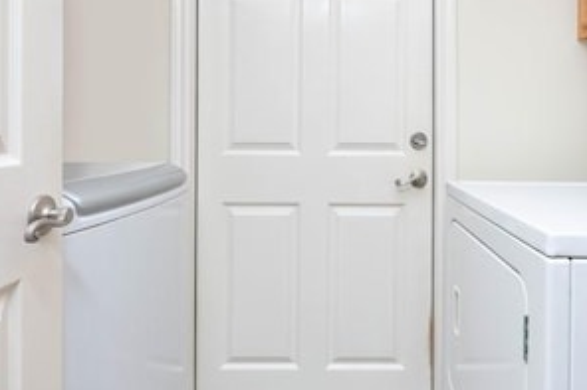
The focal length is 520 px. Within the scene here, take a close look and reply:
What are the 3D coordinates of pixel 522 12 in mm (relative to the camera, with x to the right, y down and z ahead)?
(820, -650, 1672)

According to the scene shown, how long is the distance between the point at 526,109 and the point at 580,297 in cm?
111

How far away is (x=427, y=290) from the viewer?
191cm

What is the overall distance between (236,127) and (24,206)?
114 cm

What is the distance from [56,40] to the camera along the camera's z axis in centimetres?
93

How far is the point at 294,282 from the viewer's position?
2010 millimetres

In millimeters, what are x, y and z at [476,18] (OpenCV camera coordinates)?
(657, -629, 1705)

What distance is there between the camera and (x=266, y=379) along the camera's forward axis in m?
2.07

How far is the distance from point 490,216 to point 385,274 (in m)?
0.86

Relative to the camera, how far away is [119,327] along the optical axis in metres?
1.27

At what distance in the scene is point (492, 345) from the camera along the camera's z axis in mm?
1116

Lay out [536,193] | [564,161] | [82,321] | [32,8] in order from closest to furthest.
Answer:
[32,8]
[82,321]
[536,193]
[564,161]

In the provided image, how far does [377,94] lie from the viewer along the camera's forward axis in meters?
1.86

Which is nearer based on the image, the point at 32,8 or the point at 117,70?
the point at 32,8

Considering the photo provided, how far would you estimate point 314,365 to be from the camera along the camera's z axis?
2.03 m

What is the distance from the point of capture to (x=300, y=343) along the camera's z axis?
2.03m

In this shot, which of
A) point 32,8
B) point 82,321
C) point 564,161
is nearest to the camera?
point 32,8

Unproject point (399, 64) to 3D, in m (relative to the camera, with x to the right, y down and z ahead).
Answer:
(0.40, -0.48, 1.83)

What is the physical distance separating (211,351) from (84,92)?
3.39 ft

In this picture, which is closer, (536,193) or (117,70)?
(536,193)

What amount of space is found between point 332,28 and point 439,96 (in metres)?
0.46

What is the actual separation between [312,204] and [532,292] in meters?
1.15

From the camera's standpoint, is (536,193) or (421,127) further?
(421,127)
